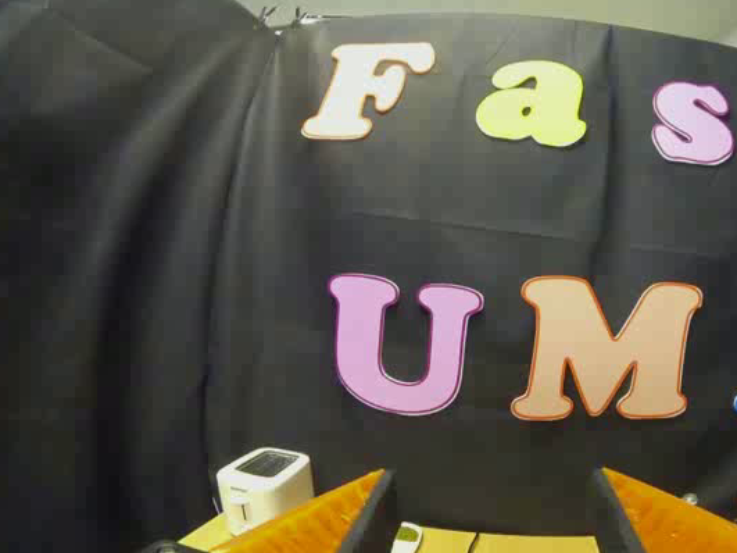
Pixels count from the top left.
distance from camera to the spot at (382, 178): 0.91 meters
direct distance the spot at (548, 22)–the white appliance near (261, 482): 1.31 meters
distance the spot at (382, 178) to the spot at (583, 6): 1.50 meters
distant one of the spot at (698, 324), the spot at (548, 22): the spot at (548, 22)
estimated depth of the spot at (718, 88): 0.68 meters
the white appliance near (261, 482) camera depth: 0.69 meters
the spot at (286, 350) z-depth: 0.91 meters
